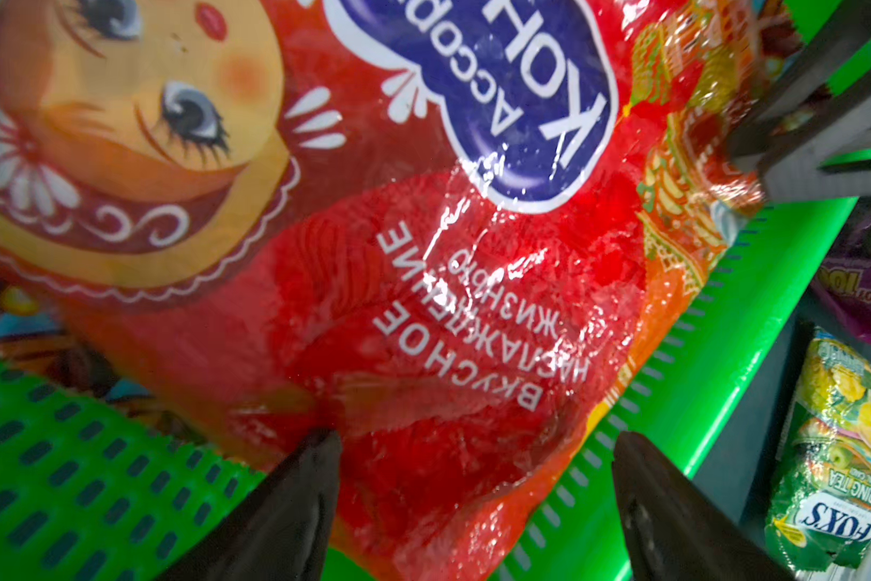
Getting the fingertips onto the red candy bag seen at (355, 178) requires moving twenty-seven millimetres left, sixty-six millimetres up and fourteen millimetres forward.
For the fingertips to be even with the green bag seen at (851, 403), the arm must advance one hundred thirty millimetres.
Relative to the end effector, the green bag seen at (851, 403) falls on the right.
